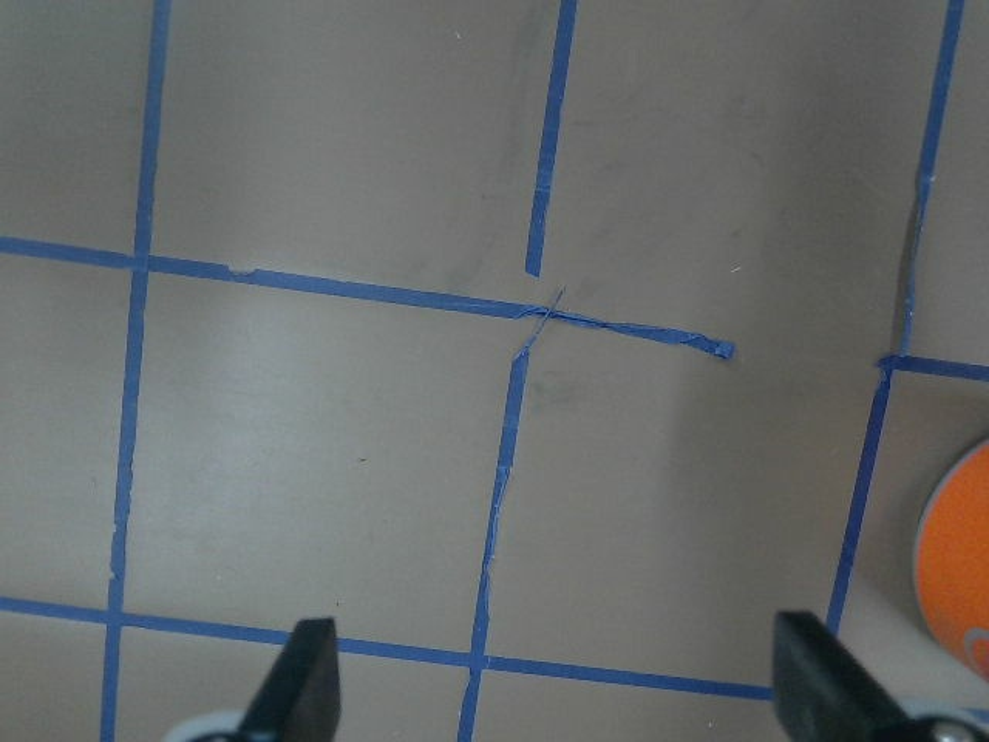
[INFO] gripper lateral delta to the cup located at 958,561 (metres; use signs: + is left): -0.263
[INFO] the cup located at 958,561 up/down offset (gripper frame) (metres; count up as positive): -0.083
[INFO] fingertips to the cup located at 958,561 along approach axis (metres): 0.264
